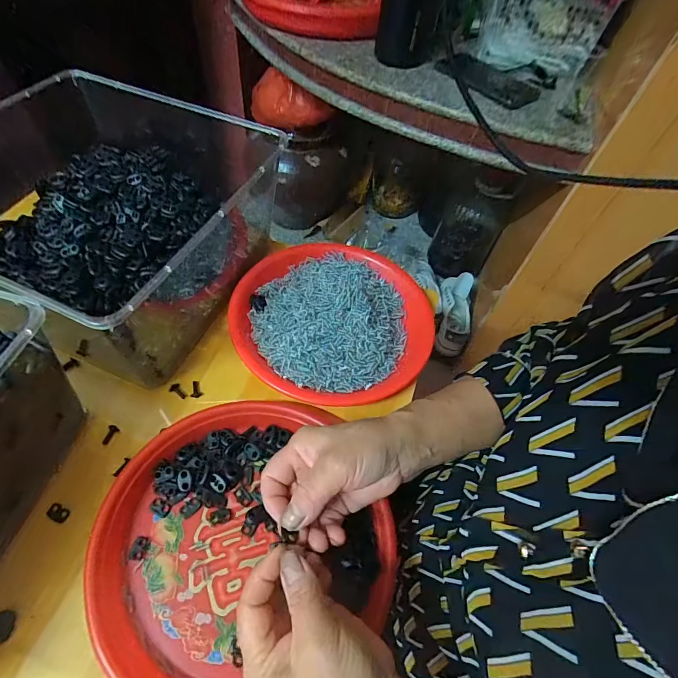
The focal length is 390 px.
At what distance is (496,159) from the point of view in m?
0.696

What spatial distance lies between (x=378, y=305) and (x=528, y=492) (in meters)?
0.279

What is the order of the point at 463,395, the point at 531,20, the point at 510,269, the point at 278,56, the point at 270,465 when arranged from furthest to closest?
the point at 510,269 → the point at 278,56 → the point at 531,20 → the point at 463,395 → the point at 270,465

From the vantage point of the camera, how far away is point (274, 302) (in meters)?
0.463

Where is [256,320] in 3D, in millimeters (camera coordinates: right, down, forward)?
(-96, -21, 449)

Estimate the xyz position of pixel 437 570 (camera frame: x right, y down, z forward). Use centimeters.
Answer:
(8.0, 19.1, 31.6)

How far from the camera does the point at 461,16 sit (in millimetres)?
823

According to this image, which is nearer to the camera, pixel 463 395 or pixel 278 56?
pixel 463 395

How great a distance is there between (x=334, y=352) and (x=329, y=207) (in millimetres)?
934

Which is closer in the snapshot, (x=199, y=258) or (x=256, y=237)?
(x=199, y=258)

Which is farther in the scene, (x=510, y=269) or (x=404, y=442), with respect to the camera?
(x=510, y=269)

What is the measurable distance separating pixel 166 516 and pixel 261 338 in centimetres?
19.8

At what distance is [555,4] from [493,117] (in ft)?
0.759

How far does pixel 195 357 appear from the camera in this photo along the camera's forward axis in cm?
42.4

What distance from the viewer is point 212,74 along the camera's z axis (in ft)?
3.500

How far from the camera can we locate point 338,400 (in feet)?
1.291

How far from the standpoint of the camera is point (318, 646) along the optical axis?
0.203 meters

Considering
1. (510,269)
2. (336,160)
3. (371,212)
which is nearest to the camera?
(510,269)

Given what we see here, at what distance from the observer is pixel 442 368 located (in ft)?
3.473

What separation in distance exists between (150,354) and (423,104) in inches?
22.96

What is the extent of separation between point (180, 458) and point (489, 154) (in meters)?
0.666

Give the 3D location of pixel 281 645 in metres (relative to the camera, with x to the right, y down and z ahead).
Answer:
(-0.034, 0.178, 0.217)

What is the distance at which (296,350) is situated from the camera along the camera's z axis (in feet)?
1.335
